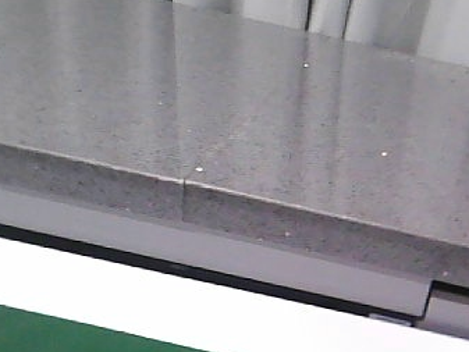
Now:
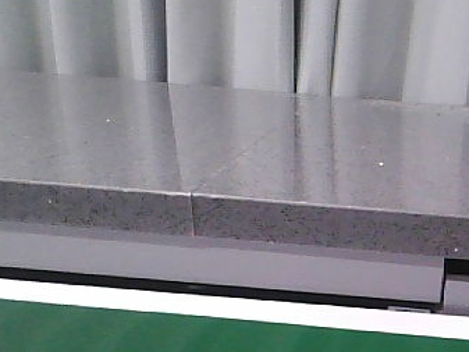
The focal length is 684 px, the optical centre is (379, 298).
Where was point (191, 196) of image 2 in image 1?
[183, 184]
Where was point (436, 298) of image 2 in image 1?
[418, 311]
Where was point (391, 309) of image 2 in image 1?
[372, 317]
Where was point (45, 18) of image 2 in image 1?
out of view
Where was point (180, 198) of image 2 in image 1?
[171, 184]
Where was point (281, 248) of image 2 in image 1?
[270, 245]
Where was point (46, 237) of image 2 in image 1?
[31, 199]
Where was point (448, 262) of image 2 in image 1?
[436, 283]
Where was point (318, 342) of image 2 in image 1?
out of view
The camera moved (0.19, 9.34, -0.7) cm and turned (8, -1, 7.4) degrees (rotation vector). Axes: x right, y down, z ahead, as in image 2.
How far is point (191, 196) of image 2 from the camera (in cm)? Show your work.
Match in image 1: (183, 184)
Lens distortion: small
Corrected for the turn = (183, 184) rotated by (-8, 1, -7.4) degrees = (191, 305)
Shift in y = 305 − 196 = 109 px
Pixels from centre = 305 − 298 = 7 px
Depth = (focal length × move down − pixels from centre × move ahead) / shift = (684 × 9.34 − 7 × (-0.7)) / 109 = (6388.56 − (-4.9)) / 109 = 6393.46 / 109 = 58.7 cm
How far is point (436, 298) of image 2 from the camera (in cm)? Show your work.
Match in image 1: (418, 311)
Lens distortion: small
Corrected for the turn = (418, 311) rotated by (-8, 1, -7.4) degrees = (438, 401)
Shift in y = 401 − 298 = 103 px
Pixels from centre = 401 − 298 = 103 px
Depth = (focal length × move down − pixels from centre × move ahead) / shift = (684 × 9.34 − 103 × (-0.7)) / 103 = (6388.56 − (-72.1)) / 103 = 6460.66 / 103 = 62.7 cm
